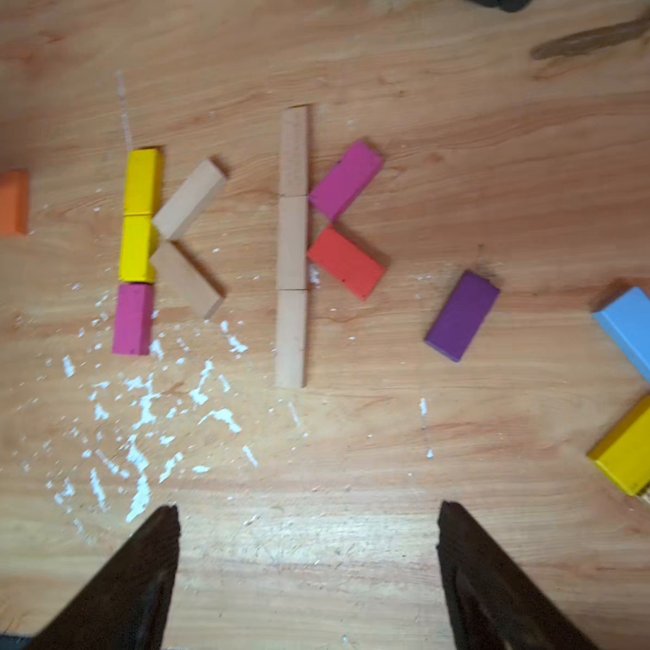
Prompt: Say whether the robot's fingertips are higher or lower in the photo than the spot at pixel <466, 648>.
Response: Higher.

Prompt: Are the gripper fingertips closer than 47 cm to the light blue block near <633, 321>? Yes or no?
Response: Yes.

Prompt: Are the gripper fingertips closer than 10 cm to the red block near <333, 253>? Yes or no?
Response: No.

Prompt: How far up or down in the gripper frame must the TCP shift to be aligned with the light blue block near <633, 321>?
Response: Down 2.7 cm.

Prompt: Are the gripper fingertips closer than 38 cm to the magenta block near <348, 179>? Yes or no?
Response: Yes.

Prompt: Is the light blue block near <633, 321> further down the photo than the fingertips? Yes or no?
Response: No.

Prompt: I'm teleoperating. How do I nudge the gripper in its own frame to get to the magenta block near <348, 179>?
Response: Right 2.8 cm, up 4.8 cm, forward 25.9 cm.

